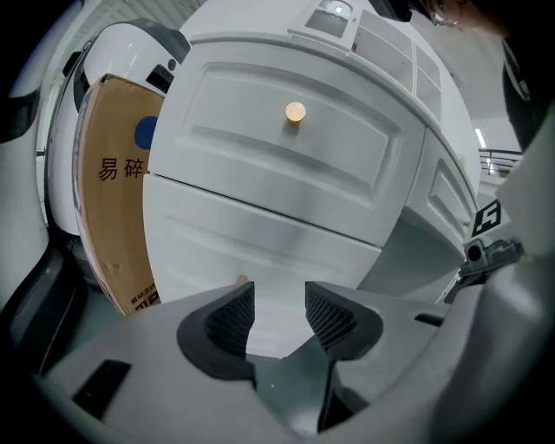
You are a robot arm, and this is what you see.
Looking through the camera, point (359, 273) is about 18.6 cm away.
Looking through the camera, point (320, 207) is about 15.4 cm away.
Between point (341, 152) and point (297, 332), the one lying at greater depth is point (297, 332).
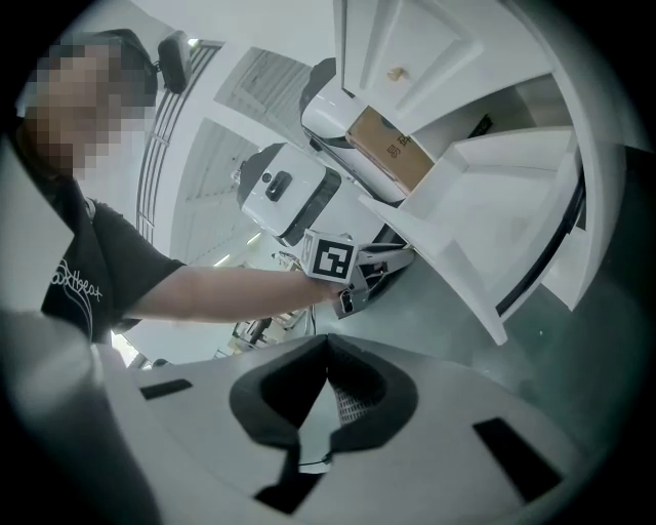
Looking through the camera, point (422, 159) is about 41.7 cm away.
Looking through the camera, point (373, 124) is about 38.6 cm away.
Between point (309, 178) and point (376, 123), the one lying at greater depth is point (309, 178).
